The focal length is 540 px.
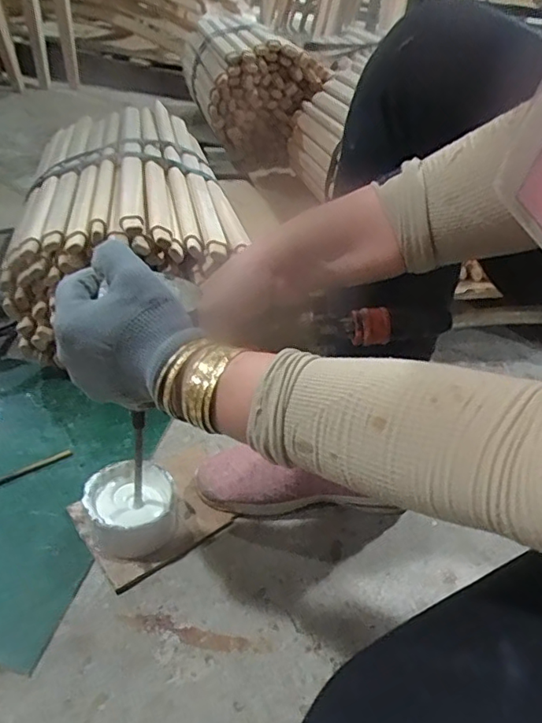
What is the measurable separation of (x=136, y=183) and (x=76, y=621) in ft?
1.67

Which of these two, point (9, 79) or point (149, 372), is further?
point (9, 79)

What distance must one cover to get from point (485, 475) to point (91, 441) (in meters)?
0.52

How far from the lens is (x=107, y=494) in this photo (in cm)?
53.3

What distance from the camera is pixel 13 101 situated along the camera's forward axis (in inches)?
76.88

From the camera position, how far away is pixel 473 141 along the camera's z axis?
333 millimetres

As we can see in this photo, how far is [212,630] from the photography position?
0.48 m

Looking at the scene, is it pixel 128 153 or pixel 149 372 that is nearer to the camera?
pixel 149 372

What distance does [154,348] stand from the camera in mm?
327

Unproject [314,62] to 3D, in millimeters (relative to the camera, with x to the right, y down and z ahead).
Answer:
(85, -584, 1060)

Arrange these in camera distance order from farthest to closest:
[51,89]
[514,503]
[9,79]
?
[9,79] > [51,89] > [514,503]

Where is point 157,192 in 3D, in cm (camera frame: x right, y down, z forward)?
(-14.7, -22.0, 70.5)

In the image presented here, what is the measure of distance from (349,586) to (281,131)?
920 millimetres

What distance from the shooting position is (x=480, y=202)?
325 millimetres

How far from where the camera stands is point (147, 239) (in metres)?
0.63

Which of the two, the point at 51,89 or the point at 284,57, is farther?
the point at 51,89

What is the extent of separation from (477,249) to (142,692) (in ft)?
1.39

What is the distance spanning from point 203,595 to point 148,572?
0.06 meters

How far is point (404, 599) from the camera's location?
1.707 ft

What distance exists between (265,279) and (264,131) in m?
0.84

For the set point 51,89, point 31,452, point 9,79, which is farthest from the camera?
point 9,79

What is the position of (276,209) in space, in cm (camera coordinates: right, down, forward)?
(0.9, -27.5, 98.5)

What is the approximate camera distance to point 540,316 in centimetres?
37.9
